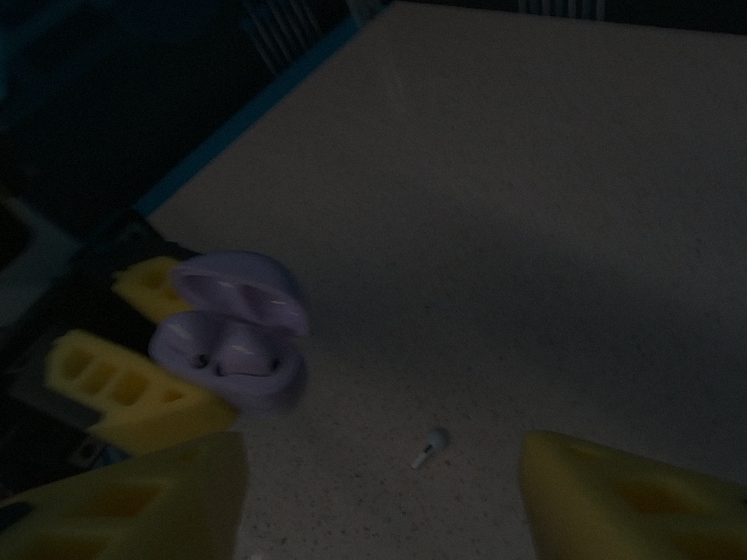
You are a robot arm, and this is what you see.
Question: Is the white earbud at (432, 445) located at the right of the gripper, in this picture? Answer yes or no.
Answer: yes

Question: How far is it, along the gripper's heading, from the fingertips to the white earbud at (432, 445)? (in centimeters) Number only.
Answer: 17.9

